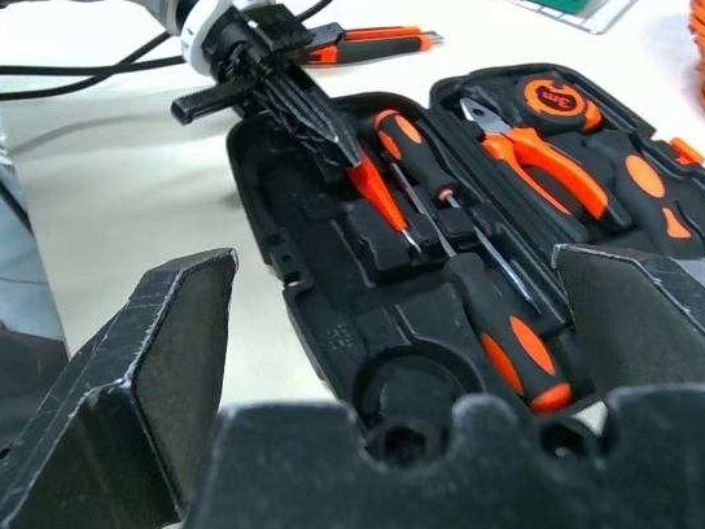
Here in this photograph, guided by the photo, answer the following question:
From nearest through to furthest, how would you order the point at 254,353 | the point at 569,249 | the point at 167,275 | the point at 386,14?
the point at 167,275
the point at 569,249
the point at 254,353
the point at 386,14

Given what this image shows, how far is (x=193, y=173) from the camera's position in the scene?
1.058 feet

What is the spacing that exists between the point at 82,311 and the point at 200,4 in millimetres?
173

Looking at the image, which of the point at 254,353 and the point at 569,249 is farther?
the point at 254,353

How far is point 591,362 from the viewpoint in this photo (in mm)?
91

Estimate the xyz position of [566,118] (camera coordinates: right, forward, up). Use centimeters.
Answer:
(15.2, 35.6, 10.3)

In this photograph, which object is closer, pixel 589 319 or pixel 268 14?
pixel 589 319

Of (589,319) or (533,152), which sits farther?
(533,152)

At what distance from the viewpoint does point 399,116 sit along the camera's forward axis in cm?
34.1

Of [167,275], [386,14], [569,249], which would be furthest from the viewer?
[386,14]

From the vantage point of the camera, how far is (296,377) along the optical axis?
243mm

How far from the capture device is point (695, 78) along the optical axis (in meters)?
0.474

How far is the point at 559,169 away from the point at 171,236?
23.8cm

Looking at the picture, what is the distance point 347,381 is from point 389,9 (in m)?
0.430

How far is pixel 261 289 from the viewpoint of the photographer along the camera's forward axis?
273mm

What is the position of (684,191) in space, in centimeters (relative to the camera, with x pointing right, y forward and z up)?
(21.3, 32.0, 4.7)

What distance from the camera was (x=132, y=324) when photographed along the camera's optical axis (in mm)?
65

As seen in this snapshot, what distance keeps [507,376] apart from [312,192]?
0.153 meters

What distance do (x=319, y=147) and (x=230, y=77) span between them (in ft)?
0.214

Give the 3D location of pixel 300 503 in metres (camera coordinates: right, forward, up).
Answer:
(-0.004, 0.044, -0.020)

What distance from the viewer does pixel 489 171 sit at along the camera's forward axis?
311 millimetres

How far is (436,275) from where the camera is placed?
280 mm

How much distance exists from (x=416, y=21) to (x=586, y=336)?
48.6 cm
